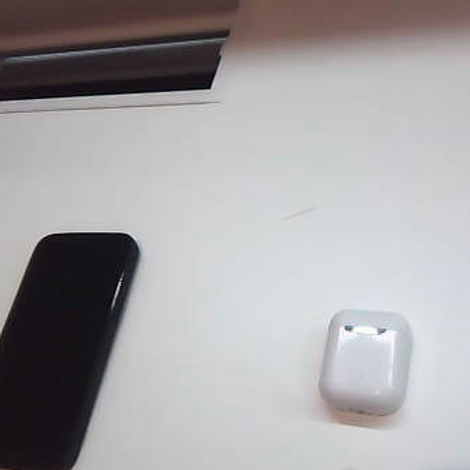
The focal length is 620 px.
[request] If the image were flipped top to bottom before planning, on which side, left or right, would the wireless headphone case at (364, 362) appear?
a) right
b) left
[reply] a
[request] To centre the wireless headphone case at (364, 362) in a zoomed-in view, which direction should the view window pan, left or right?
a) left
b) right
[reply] b
